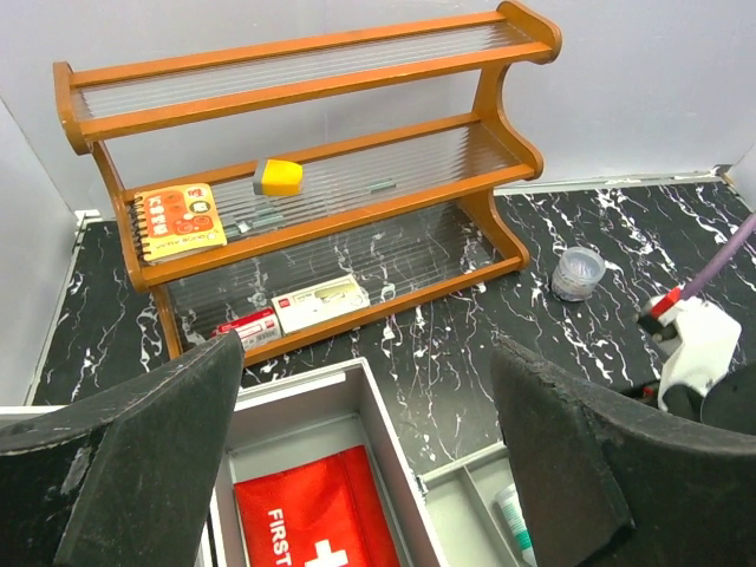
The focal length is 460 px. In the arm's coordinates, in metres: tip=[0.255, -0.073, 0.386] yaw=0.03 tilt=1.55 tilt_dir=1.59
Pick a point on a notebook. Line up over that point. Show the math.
Notebook: at (180, 225)
Going straight down, the gripper lands at: (341, 546)
Gap right in the picture ≈ -0.179 m
Gap up in the picture ≈ 0.268 m
Picture right, in the arm's axes = (cos(yaw), sin(yaw)) = (cos(0.03), sin(0.03)) = (1.000, 0.030)
Picture up, in the arm's axes = (-sin(yaw), cos(yaw)) = (-0.030, 1.000)
Move = gap right × picture right + gap up × picture up = -0.179 × (1.000, 0.030) + 0.268 × (-0.030, 1.000) = (-0.187, 0.263) m
New position = tip + move = (0.255, -0.073) + (-0.187, 0.263) = (0.068, 0.190) m
Distance to move = √((-0.187)² + 0.263²) = 0.323 m
Lined up before moving (within 0.02 m)? 0.323 ≥ 0.02, so no
